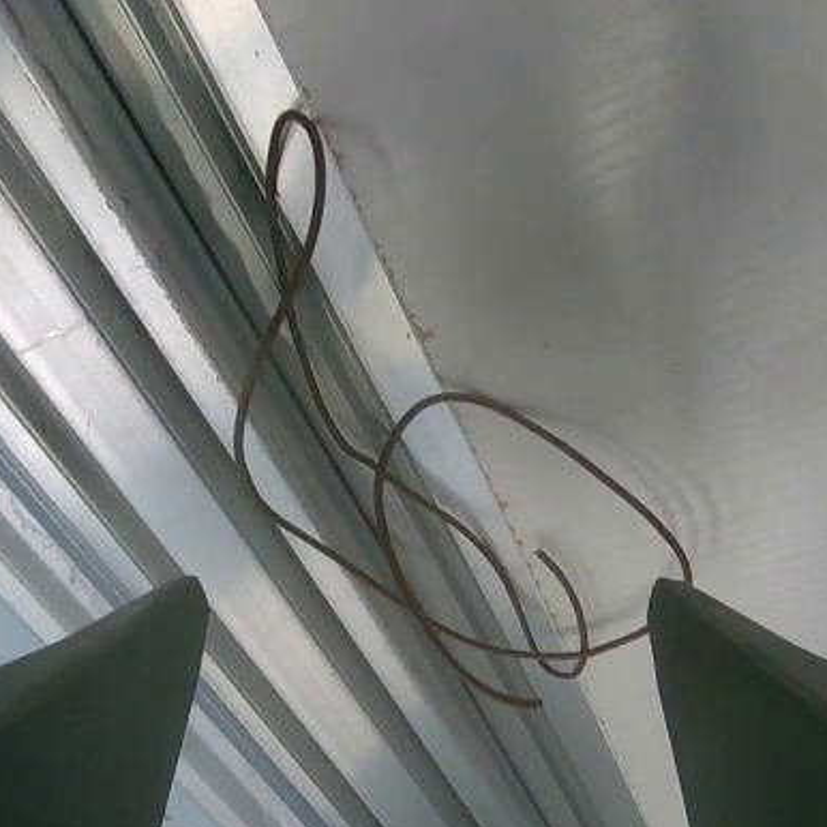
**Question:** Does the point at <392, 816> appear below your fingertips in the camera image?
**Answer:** yes

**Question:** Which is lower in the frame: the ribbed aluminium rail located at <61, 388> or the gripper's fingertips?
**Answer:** the gripper's fingertips

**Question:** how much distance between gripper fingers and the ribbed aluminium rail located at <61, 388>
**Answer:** 9.1 centimetres

